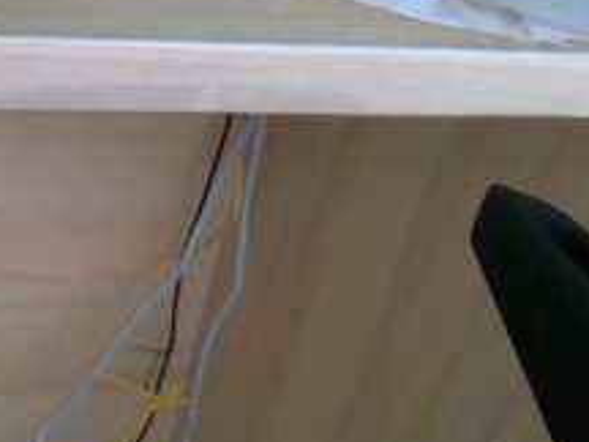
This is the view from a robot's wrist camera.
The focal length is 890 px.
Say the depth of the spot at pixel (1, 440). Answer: About 93.9 cm
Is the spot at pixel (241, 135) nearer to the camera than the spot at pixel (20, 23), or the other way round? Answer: The spot at pixel (20, 23)
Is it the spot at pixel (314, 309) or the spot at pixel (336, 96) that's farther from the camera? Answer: The spot at pixel (314, 309)
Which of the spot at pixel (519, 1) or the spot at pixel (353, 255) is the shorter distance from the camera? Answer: The spot at pixel (519, 1)
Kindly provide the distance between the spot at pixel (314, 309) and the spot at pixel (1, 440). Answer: About 44.7 cm
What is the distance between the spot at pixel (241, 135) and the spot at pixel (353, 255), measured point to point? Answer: About 16.5 cm
